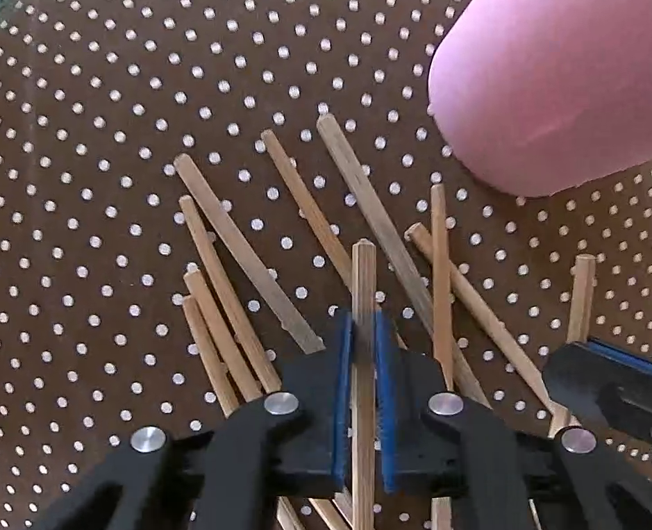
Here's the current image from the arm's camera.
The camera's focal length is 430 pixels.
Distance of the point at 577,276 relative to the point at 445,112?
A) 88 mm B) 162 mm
A) 88 mm

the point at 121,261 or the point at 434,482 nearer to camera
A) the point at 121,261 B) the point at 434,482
B) the point at 434,482

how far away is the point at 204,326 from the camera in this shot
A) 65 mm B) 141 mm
B) 141 mm

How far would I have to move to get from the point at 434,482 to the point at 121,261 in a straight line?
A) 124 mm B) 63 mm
A) 124 mm

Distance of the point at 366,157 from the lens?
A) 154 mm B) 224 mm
A) 154 mm

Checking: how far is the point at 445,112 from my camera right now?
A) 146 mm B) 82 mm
A) 146 mm

